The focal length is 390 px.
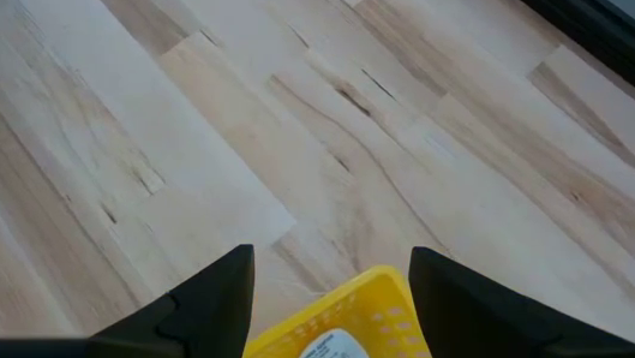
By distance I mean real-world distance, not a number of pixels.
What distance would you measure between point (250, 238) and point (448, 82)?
16.4 cm

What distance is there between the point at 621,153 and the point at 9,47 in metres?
0.409

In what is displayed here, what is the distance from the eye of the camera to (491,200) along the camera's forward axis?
23.8 cm

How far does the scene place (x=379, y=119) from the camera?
0.253 metres

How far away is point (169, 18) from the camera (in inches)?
10.78

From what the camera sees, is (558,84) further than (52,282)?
Yes

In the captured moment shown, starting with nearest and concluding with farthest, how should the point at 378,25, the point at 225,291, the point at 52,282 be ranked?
the point at 225,291, the point at 52,282, the point at 378,25

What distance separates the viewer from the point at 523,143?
0.252 m

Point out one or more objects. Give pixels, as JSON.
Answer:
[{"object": "yellow tray", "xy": [375, 308]}]

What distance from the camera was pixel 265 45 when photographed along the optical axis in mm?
269

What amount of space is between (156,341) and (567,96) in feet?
0.956

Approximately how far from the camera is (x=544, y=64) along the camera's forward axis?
27.3cm

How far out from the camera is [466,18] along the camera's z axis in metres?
0.284

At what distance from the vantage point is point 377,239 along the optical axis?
0.226 m

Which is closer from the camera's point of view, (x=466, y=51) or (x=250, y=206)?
(x=250, y=206)

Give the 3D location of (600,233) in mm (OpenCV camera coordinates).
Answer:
(165, 32, 234)

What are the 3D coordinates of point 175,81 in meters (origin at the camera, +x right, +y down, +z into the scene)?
(-0.094, -0.065, 0.257)

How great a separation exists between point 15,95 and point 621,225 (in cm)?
38.7
